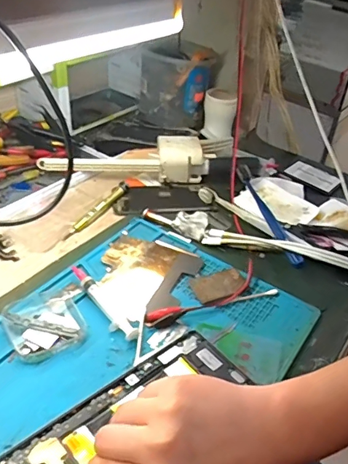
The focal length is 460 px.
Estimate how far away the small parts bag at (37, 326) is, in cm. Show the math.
Edge pixels: (9, 342), (78, 309)
Real size ≈ 7.0 cm
Size in the image = √((78 - 9)² + (342 - 309)²) = 76 px
Depth = focal length · real size / size in the image = 460 · 7.0 / 76 = 42.4 cm
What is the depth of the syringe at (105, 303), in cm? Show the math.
Edge pixels: (73, 266), (136, 339)
Real size ≈ 9.5 cm
Size in the image = √((136 - 73)² + (339 - 266)²) = 96 px
Depth = focal length · real size / size in the image = 460 · 9.5 / 96 = 45.5 cm
